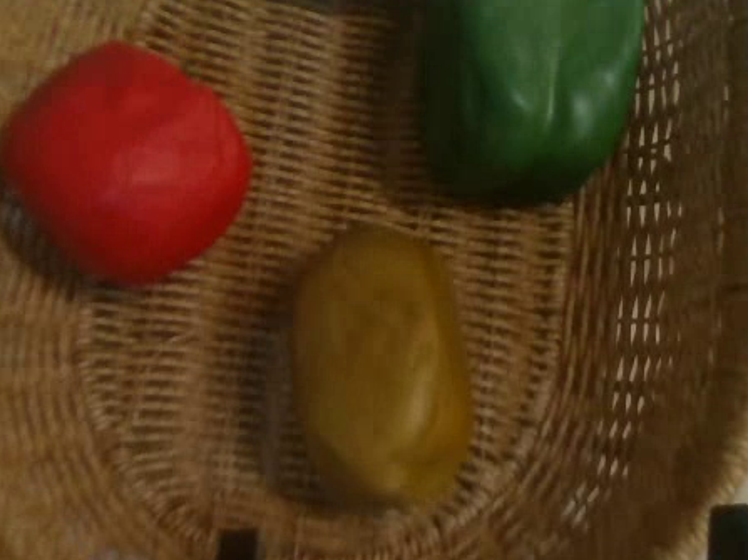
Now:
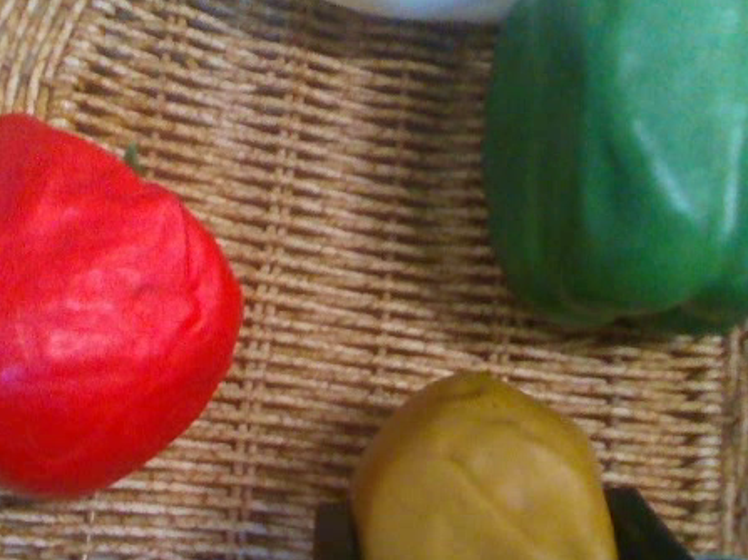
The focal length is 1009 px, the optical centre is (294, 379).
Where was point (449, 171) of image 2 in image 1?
[395, 91]
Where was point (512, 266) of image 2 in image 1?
[430, 152]
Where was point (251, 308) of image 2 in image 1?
[259, 179]
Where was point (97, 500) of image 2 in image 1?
[155, 297]
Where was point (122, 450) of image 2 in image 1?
[172, 250]
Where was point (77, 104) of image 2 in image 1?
[148, 44]
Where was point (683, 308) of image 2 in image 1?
[533, 175]
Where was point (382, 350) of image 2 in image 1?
[345, 208]
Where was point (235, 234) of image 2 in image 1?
[250, 131]
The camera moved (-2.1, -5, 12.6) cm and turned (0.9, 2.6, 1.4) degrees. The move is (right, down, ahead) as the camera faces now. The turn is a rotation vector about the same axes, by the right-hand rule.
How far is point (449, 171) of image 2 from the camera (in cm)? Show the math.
In image 1: (395, 91)
Lens distortion: small
With the camera's turn undone = (395, 91) rotated by (-0.9, -2.6, -1.4) degrees = (342, 107)
Shift in x = 342 - 449 = -107 px
Pixels from centre = 342 - 294 = 48 px
Depth = (focal length * move right - pixels from centre * move ahead) / shift = (1009 * (-2.1) - 48 * 12.6) / (-107) = (-2118.9 - 604.8) / (-107) = -2723.7 / (-107) = 25.5 cm
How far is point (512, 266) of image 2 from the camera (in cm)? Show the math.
In image 1: (430, 152)
Lens distortion: small
With the camera's turn undone = (430, 152) rotated by (-0.9, -2.6, -1.4) degrees = (378, 167)
Shift in x = 378 - 512 = -134 px
Pixels from centre = 378 - 294 = 84 px
Depth = (focal length * move right - pixels from centre * move ahead) / shift = (1009 * (-2.1) - 84 * 12.6) / (-134) = (-2118.9 - 1058.4) / (-134) = -3177.3 / (-134) = 23.7 cm
